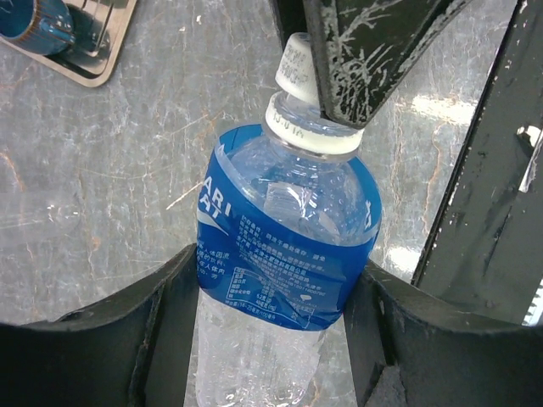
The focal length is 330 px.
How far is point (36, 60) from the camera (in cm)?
49.3
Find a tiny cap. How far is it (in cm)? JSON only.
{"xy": [294, 76], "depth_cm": 8.8}
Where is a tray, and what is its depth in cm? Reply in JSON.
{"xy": [100, 20], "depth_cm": 45.8}
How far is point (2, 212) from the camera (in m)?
0.542
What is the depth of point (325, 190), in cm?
10.1
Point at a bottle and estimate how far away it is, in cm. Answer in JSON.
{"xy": [289, 211], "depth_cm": 9.9}
